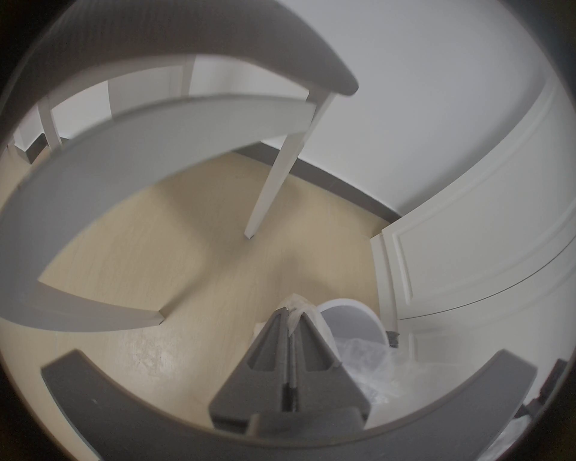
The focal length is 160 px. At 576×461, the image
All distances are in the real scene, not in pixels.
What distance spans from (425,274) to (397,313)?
17.4 cm

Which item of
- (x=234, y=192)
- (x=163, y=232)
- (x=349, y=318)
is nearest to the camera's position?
(x=349, y=318)

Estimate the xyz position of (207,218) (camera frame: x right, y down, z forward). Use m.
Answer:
(-0.240, -0.037, 0.435)

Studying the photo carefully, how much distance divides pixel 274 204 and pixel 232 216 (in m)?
0.17

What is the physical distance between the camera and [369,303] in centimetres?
54.4

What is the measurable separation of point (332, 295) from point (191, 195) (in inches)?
22.49

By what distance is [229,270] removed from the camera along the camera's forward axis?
15.61 inches

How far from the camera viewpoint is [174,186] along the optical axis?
1.407 ft

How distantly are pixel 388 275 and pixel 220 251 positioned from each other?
2.116 feet

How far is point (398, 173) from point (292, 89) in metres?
0.59

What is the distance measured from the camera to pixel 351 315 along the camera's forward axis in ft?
0.80

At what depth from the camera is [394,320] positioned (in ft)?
1.52

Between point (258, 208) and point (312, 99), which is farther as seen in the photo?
point (258, 208)

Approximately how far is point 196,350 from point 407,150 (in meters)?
0.98

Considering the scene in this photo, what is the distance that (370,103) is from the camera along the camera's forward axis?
0.40 meters

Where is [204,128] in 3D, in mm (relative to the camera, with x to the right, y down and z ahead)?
(-49, -60, 74)

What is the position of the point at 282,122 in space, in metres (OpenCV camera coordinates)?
(-0.004, -0.106, 0.134)

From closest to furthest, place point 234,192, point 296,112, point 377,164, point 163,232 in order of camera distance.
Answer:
point 296,112 < point 163,232 < point 234,192 < point 377,164

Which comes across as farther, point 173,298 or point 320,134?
point 320,134

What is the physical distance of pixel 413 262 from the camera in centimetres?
47.0

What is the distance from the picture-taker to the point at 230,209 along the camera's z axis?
0.48 meters

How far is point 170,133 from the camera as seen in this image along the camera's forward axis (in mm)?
59
